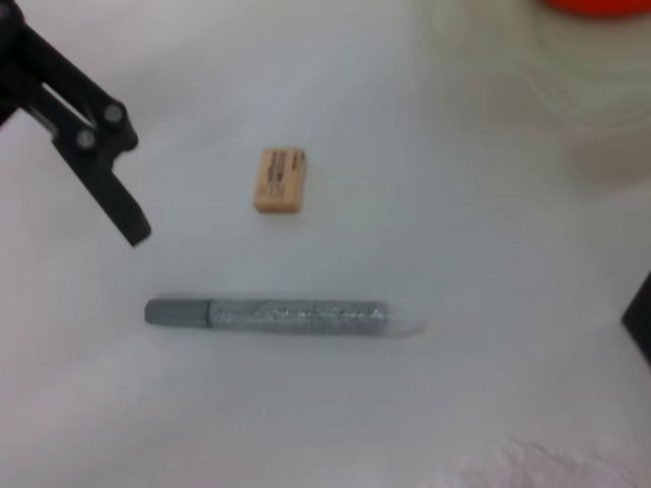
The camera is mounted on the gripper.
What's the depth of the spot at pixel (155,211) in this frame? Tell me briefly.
I'd estimate 325 millimeters.
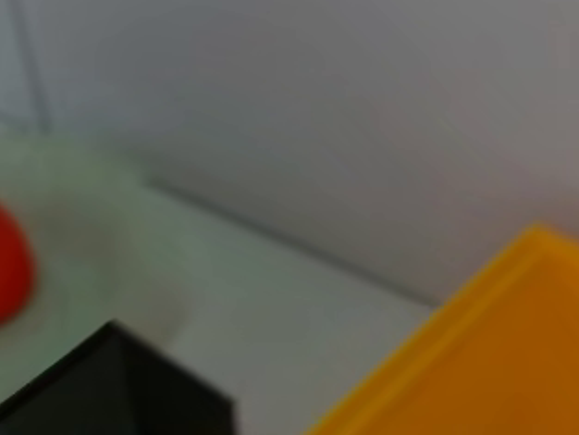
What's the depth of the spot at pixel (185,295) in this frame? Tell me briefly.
I'd estimate 628 millimeters.
